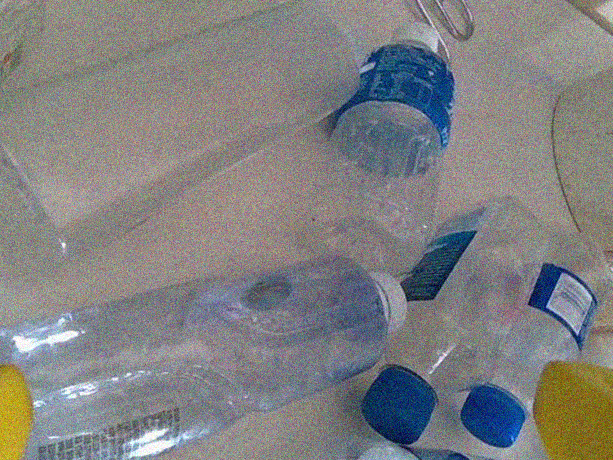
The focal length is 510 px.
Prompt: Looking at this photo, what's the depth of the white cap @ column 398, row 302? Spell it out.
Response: two hundred forty-six millimetres

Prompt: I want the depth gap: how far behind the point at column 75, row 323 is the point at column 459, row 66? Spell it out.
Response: two hundred sixty-seven millimetres

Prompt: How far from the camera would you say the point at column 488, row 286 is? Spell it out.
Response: two hundred seventy-six millimetres

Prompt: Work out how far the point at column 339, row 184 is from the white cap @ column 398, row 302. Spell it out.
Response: sixty-three millimetres

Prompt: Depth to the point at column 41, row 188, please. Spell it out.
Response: one hundred forty-eight millimetres

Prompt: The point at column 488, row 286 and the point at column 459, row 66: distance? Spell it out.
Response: two hundred sixteen millimetres

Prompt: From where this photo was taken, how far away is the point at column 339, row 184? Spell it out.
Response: two hundred forty-three millimetres

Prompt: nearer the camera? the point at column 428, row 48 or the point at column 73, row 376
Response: the point at column 73, row 376

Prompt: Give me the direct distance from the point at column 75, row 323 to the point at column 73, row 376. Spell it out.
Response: fifteen millimetres

